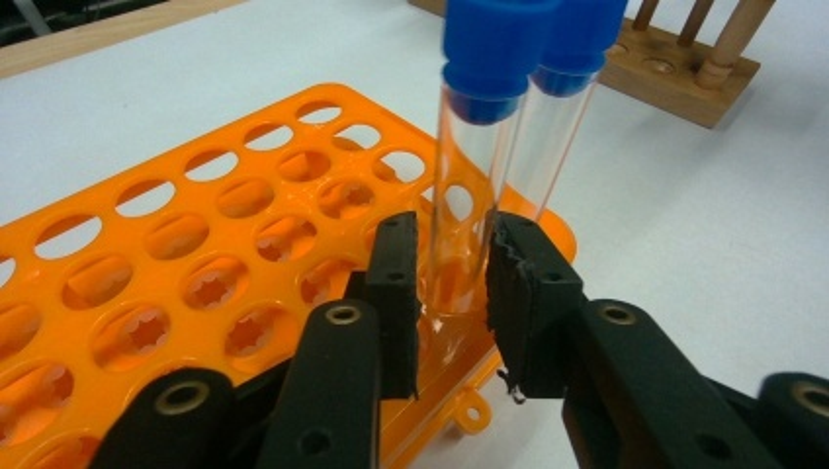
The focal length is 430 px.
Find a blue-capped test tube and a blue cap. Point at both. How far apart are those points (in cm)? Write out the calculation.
Blue-capped test tube: pixel (585, 24), depth ~ 6.4 cm
Blue cap: pixel (495, 30), depth ~ 5.1 cm
Gap in the image plane ~ 1.8 cm
Depth gap = 6.4 - 5.1 = 1.3 cm
Distance = sqrt(gap in the image plane**2 + depth gap**2) = sqrt(1.8**2 + 1.3**2) = 2.2 cm
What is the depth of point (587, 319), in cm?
6.6
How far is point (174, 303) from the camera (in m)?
0.11
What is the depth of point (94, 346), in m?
0.10
